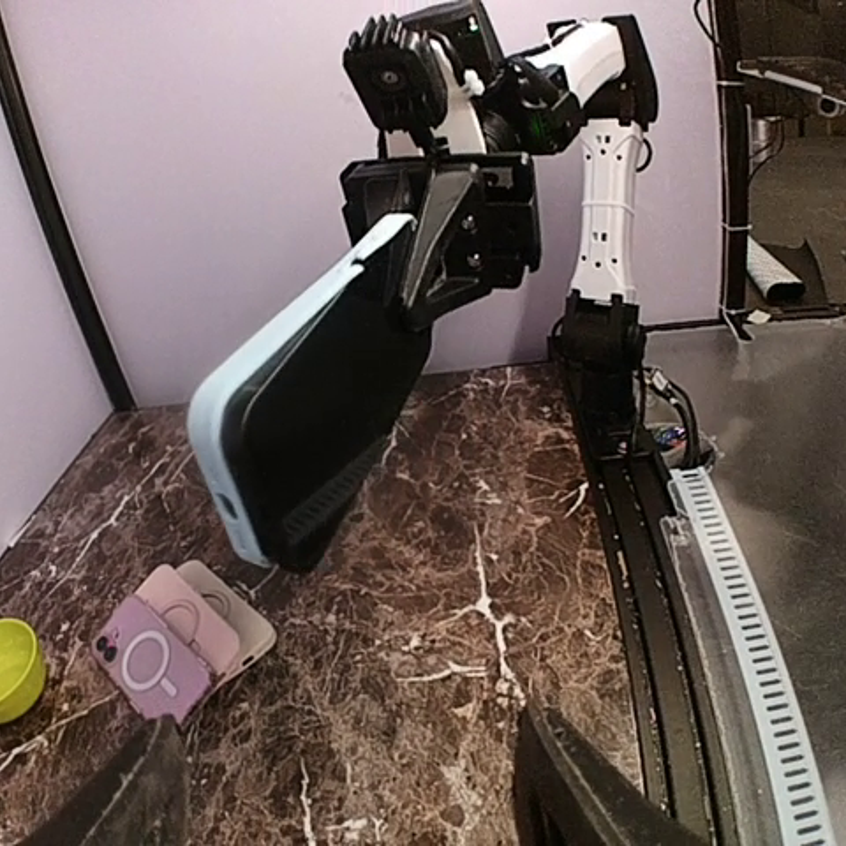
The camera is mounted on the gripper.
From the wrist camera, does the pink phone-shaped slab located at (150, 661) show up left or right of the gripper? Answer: left
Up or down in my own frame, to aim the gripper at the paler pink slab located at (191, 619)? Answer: down
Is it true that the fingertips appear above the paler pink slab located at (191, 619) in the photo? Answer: no
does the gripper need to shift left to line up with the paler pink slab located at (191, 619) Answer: yes
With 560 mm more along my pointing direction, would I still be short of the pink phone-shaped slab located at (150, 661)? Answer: no
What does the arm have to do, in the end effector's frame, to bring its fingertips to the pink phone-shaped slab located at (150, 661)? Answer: 165 mm left, 291 mm down, 289 mm forward
